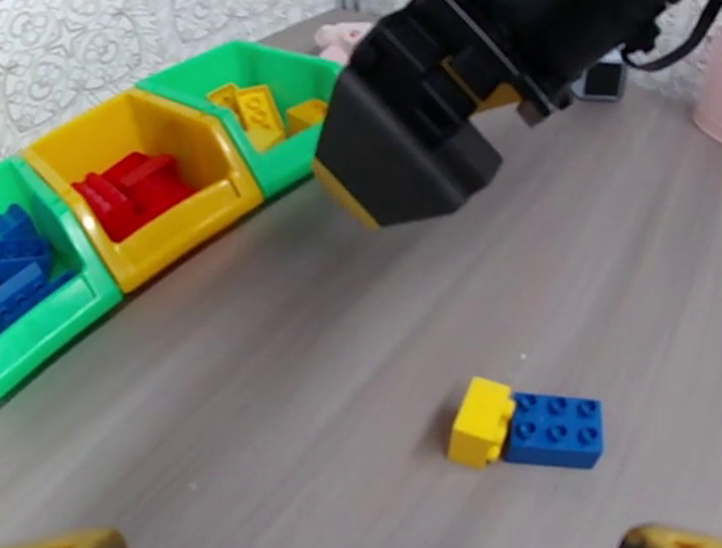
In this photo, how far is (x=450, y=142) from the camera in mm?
173

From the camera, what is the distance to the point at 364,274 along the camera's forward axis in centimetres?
36.5

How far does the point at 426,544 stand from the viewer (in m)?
0.23

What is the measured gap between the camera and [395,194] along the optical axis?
0.19 metres

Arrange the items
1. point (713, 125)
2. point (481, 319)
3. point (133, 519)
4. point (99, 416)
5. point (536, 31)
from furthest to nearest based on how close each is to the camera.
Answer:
1. point (713, 125)
2. point (481, 319)
3. point (99, 416)
4. point (133, 519)
5. point (536, 31)

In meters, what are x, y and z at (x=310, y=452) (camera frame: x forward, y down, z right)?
(0.273, 0.091, -0.026)

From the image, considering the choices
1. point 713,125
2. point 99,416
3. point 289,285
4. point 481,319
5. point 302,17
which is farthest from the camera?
point 302,17

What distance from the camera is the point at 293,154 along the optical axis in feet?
1.32

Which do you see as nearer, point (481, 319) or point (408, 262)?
point (481, 319)

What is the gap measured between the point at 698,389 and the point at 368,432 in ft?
0.66

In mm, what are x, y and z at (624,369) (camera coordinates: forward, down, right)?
(297, 54, 155)

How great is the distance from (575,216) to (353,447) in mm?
248

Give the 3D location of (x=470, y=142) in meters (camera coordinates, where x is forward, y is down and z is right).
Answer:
(0.178, -0.043, 0.036)

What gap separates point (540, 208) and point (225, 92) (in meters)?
0.30

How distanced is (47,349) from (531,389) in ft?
0.94

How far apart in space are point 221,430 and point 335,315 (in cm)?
10.1

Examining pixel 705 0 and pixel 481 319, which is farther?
pixel 705 0

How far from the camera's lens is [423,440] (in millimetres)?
274

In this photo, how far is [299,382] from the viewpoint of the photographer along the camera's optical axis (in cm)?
30.5

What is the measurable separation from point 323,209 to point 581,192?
0.681 ft

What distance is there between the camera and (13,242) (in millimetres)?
366

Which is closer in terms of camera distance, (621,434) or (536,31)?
(536,31)

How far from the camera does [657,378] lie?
0.952 ft
